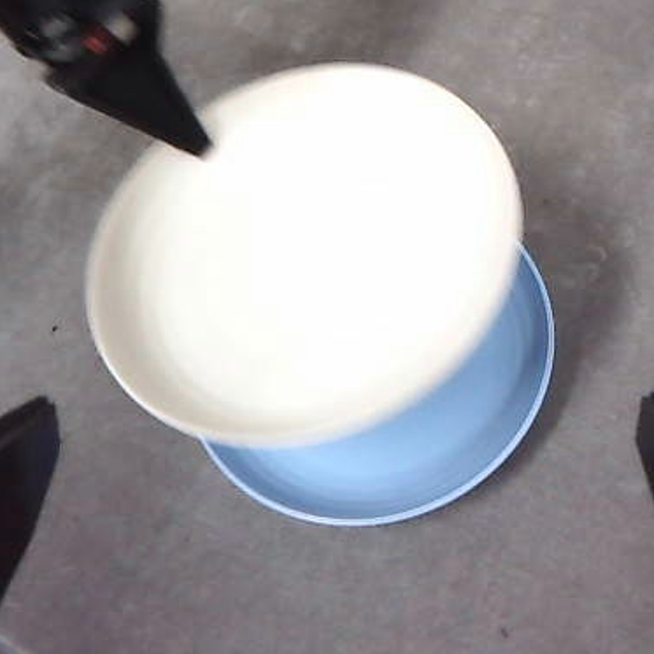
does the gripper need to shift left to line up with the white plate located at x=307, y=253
Yep.
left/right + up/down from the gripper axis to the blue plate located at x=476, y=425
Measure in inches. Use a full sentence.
Aligning the claw with the blue plate located at x=476, y=425 in the gripper frame takes 2.6 inches to the right and 6.6 inches down.
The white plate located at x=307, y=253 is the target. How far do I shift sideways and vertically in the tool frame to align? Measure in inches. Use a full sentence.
Aligning the claw with the white plate located at x=307, y=253 in gripper coordinates takes 0.8 inches to the left and 3.0 inches down.
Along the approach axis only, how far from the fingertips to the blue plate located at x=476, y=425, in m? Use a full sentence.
The axial distance from the jaws to the blue plate located at x=476, y=425 is 0.237 metres.
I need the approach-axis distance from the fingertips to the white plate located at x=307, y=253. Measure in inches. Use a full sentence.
In the gripper's forward direction, the gap from the tips to the white plate located at x=307, y=253 measures 9.7 inches.
